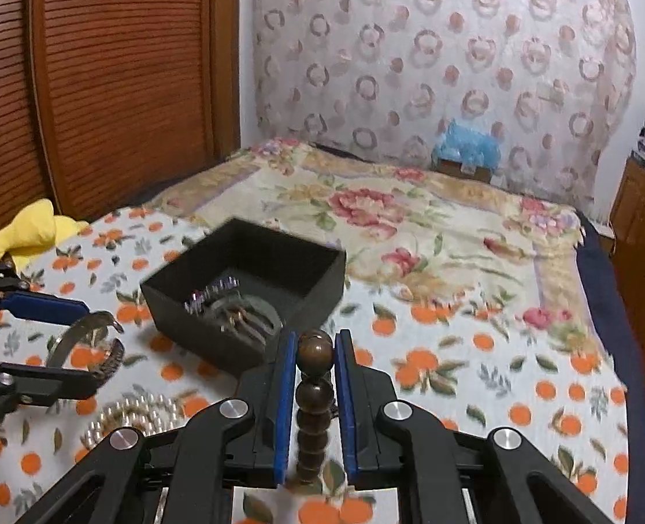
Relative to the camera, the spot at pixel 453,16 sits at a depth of 150 centimetres.
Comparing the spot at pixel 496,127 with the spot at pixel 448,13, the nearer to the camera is the spot at pixel 448,13.
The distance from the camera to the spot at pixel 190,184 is 108 centimetres.
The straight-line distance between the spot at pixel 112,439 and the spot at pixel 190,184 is 113 centimetres.
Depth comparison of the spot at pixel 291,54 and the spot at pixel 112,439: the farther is the spot at pixel 291,54.
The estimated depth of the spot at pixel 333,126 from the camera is 213 centimetres.
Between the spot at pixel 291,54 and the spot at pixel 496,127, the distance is 132 centimetres.
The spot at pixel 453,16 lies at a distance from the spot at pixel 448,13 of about 3 centimetres.
